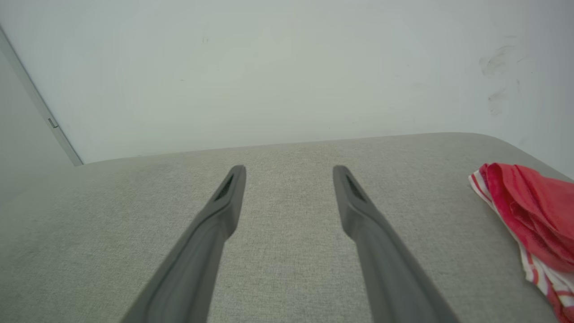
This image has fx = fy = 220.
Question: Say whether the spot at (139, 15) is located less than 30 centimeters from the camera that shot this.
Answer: No

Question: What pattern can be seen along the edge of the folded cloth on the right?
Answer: The cloth's edge shows red and white stripes.

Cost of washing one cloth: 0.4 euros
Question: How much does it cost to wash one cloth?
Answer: 0.4 euros

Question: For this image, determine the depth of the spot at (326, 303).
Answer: 18.8 centimeters

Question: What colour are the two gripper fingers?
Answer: The gripper fingers are grey.

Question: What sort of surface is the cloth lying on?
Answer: A plain, speckled grey surface

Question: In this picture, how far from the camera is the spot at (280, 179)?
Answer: 35.5 centimeters

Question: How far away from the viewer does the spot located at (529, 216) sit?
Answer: 19.2 centimeters

